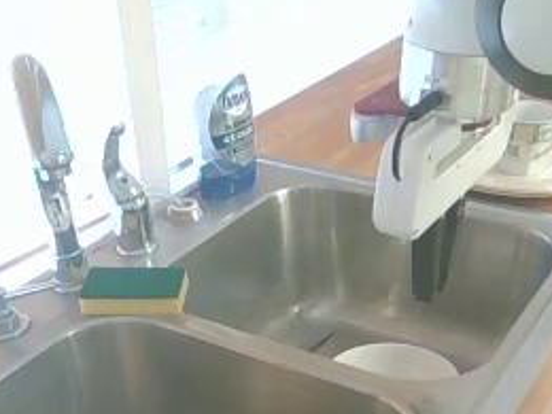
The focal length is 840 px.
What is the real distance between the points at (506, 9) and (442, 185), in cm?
17.4
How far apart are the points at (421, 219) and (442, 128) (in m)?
0.068
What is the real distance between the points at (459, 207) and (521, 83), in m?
0.204
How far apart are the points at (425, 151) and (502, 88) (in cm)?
8.3
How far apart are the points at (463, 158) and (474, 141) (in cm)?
2.7
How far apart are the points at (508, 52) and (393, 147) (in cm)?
11.4
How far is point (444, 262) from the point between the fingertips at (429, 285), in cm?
2.5
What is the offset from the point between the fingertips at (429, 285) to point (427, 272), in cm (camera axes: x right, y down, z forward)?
-0.8, -0.9, -3.6
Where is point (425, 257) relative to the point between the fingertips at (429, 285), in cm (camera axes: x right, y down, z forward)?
-1.1, -2.1, -4.5
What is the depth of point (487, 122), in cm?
65.0
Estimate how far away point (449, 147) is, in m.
0.633
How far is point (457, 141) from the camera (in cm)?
64.4
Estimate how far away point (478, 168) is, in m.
0.709
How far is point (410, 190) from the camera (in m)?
0.606
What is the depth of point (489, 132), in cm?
70.5
